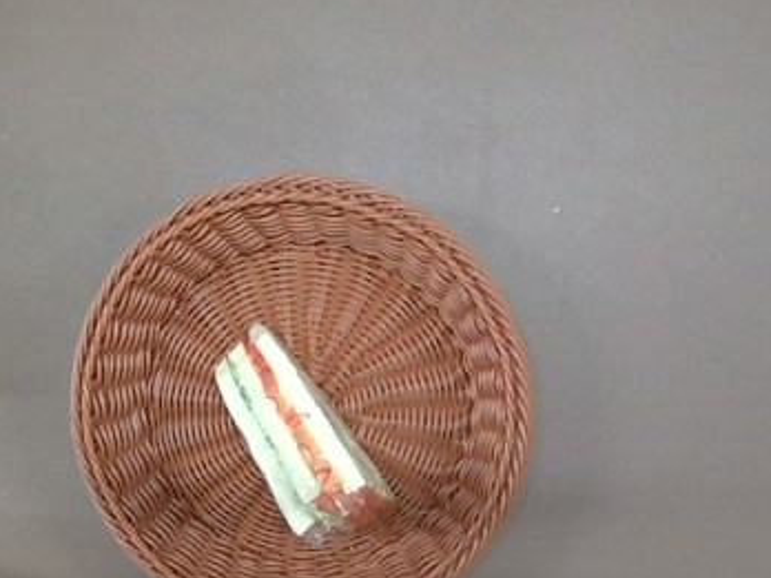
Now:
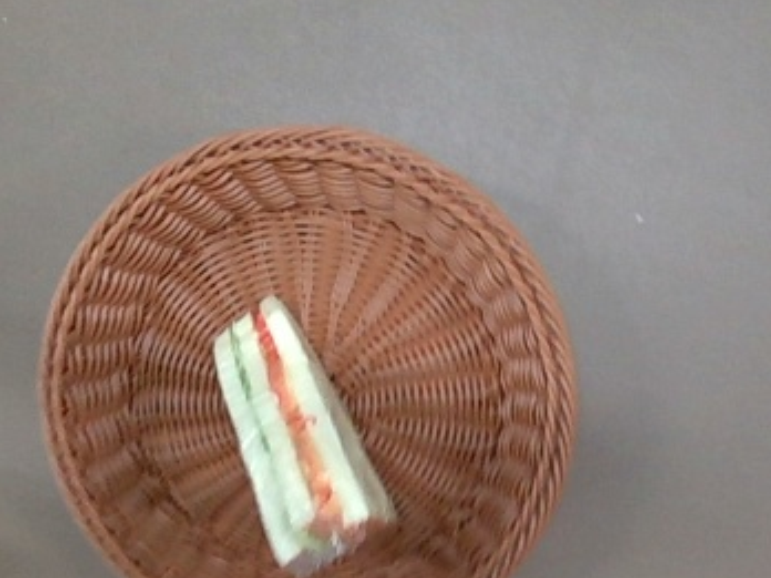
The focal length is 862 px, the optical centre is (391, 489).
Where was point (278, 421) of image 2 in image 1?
[277, 422]
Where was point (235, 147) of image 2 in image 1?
[209, 203]
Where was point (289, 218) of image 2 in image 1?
[262, 257]
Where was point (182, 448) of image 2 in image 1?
[201, 469]
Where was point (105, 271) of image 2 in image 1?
[115, 324]
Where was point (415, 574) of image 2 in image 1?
[418, 544]
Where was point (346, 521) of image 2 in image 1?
[347, 490]
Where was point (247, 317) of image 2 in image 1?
[239, 345]
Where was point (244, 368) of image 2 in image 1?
[243, 386]
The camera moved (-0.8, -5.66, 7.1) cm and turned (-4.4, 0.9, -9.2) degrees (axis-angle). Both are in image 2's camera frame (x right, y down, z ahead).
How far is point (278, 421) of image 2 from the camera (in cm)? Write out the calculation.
Match in image 1: (277, 422)
Lens distortion: small
Corrected for the turn = (277, 422) rotated by (4.4, -0.9, 9.2) degrees = (280, 336)
Shift in y = 336 - 421 = -85 px
Pixels from centre = 336 - 489 = -153 px
Depth = (focal length × move down - pixels from centre × move ahead) / shift = (862 × (-5.66) - (-153) × 7.1) / (-85) = (-4878.92 - (-1086.3)) / (-85) = -3792.62 / (-85) = 44.6 cm
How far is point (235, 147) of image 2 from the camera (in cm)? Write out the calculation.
Match in image 1: (209, 203)
Lens distortion: small
Corrected for the turn = (209, 203) rotated by (4.4, -0.9, 9.2) degrees = (244, 99)
Shift in y = 99 - 147 = -48 px
Pixels from centre = 99 - 489 = -390 px
Depth = (focal length × move down - pixels from centre × move ahead) / shift = (862 × (-5.66) - (-390) × 7.1) / (-48) = (-4878.92 - (-2769)) / (-48) = -2109.92 / (-48) = 44.0 cm
